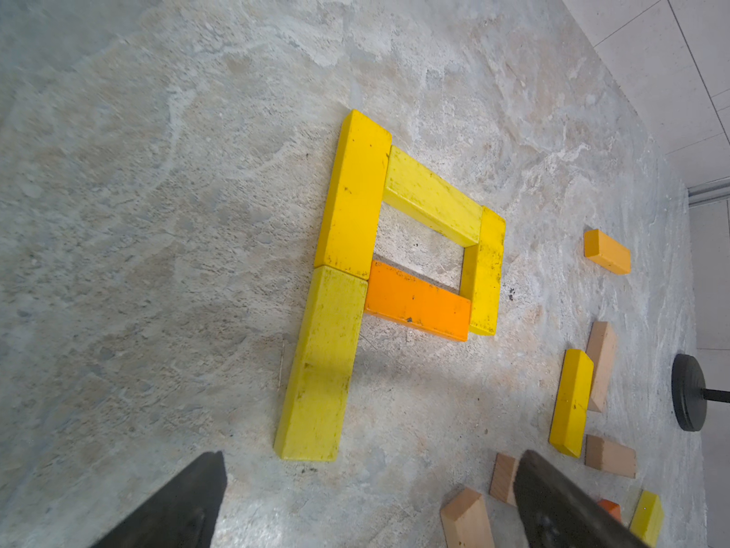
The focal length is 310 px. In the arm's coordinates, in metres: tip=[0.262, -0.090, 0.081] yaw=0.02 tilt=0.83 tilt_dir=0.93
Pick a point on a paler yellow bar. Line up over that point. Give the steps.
Paler yellow bar: at (313, 413)
Going straight down, the gripper lands at: (301, 421)
Gap right in the image ≈ 0.006 m
Gap up in the image ≈ 0.003 m
Image right, in the arm's axes = (cos(yaw), sin(yaw)) = (cos(0.02), sin(0.02)) = (1.000, 0.020)
Image up, in the arm's axes = (-sin(yaw), cos(yaw)) = (-0.020, 1.000)
Move = gap right · image right + gap up · image up = 0.006 · (1.000, 0.020) + 0.003 · (-0.020, 1.000) = (0.006, 0.003) m
Goal = tip + move = (0.262, -0.090) + (0.006, 0.003) = (0.268, -0.087) m
Distance to move = √(0.006² + 0.003²) = 0.007 m
Lined up already (within 0.02 m)? 0.007 < 0.02, so yes
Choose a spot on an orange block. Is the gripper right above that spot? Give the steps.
Orange block: at (404, 299)
Going straight down, the gripper lands at: (301, 421)
Gap right in the image ≈ 0.061 m
Gap up in the image ≈ 0.056 m
Image right, in the arm's axes = (cos(yaw), sin(yaw)) = (cos(0.02), sin(0.02)) = (1.000, 0.020)
Image up, in the arm's axes = (-sin(yaw), cos(yaw)) = (-0.020, 1.000)
Move = gap right · image right + gap up · image up = 0.061 · (1.000, 0.020) + 0.056 · (-0.020, 1.000) = (0.060, 0.057) m
Goal = tip + move = (0.262, -0.090) + (0.060, 0.057) = (0.322, -0.033) m
Distance to move = √(0.060² + 0.057²) = 0.083 m
Lined up (within 0.02 m)? 0.083 ≥ 0.02, so no
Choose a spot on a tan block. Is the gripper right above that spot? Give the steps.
Tan block: at (602, 345)
Going straight down, the gripper lands at: (301, 421)
Gap right in the image ≈ 0.326 m
Gap up in the image ≈ 0.026 m
Image right, in the arm's axes = (cos(yaw), sin(yaw)) = (cos(0.02), sin(0.02)) = (1.000, 0.020)
Image up, in the arm's axes = (-sin(yaw), cos(yaw)) = (-0.020, 1.000)
Move = gap right · image right + gap up · image up = 0.326 · (1.000, 0.020) + 0.026 · (-0.020, 1.000) = (0.325, 0.033) m
Goal = tip + move = (0.262, -0.090) + (0.325, 0.033) = (0.587, -0.057) m
Distance to move = √(0.325² + 0.033²) = 0.327 m
Lined up (within 0.02 m)? 0.327 ≥ 0.02, so no
